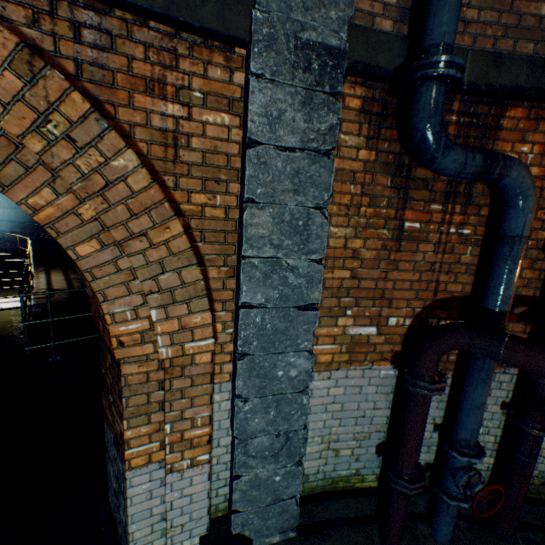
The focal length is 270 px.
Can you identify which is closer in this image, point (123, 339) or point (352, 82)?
point (123, 339)

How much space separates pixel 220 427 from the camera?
2422mm

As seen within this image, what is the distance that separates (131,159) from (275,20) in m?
1.25

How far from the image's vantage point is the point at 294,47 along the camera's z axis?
5.81 ft

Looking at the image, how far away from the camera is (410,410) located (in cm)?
242

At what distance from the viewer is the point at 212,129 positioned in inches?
74.5

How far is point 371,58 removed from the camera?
6.59 feet

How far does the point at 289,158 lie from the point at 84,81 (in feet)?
4.21

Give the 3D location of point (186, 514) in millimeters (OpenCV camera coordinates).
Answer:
(-737, 2087, 2348)

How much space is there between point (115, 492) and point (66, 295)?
7449 mm

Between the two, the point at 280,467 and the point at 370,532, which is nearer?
the point at 280,467

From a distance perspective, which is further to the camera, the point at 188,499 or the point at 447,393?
the point at 447,393

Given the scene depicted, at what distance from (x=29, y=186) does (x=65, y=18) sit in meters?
0.93

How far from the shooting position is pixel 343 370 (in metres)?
2.67

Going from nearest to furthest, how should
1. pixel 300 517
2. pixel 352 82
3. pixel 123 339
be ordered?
1. pixel 123 339
2. pixel 352 82
3. pixel 300 517

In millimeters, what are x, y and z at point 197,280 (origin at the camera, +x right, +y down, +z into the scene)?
(-526, 57, 1923)

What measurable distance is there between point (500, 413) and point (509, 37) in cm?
351

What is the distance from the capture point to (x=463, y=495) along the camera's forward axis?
2.66m

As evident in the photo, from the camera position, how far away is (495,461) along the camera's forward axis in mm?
3018

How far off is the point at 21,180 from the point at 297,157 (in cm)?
166

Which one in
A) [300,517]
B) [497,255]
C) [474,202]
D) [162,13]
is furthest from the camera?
[300,517]

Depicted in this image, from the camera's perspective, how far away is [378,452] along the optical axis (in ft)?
9.68

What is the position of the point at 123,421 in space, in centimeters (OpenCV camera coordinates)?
(-119, 119, 217)
